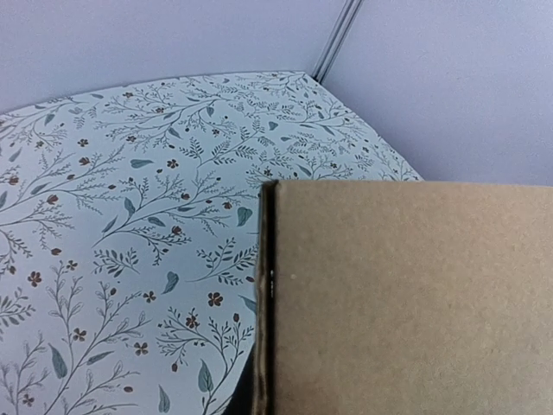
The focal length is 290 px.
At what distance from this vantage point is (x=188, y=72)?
1.828 ft

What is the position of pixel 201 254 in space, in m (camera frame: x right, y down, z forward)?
(-0.082, 0.058, 0.322)

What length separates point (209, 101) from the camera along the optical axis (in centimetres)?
52.2

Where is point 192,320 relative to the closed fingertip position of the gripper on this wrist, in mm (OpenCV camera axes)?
(-82, 64, 178)

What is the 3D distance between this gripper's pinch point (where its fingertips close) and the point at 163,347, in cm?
20.2

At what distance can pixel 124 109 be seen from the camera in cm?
43.3

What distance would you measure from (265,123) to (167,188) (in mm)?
245

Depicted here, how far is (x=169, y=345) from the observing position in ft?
0.811

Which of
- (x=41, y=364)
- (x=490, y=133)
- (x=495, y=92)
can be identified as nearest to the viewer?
(x=41, y=364)

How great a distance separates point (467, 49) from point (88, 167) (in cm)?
74.3

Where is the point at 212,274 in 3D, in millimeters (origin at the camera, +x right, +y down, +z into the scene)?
(-68, 78, 311)

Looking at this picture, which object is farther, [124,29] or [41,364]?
[124,29]

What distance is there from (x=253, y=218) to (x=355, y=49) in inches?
23.48

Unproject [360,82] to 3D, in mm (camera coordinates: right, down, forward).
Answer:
(234, -326, 728)

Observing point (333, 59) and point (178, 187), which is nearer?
point (178, 187)

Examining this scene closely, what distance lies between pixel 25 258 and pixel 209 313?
0.704 ft

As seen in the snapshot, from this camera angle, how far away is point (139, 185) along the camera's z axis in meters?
0.351

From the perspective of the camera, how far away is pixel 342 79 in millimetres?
767

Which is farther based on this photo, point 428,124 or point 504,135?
point 428,124

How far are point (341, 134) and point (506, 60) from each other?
410mm

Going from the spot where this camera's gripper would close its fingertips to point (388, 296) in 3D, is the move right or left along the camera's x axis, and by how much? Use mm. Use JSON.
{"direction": "right", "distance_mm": 22}

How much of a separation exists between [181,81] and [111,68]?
144 mm

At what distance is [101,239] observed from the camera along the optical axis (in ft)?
0.942

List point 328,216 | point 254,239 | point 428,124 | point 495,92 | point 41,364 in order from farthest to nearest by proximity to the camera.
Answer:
point 428,124
point 495,92
point 254,239
point 41,364
point 328,216

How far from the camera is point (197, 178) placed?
39.2 cm

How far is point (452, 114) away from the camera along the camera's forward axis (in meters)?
0.566

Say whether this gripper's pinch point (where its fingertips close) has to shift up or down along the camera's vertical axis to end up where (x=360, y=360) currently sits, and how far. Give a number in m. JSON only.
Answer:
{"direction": "up", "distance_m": 0.022}
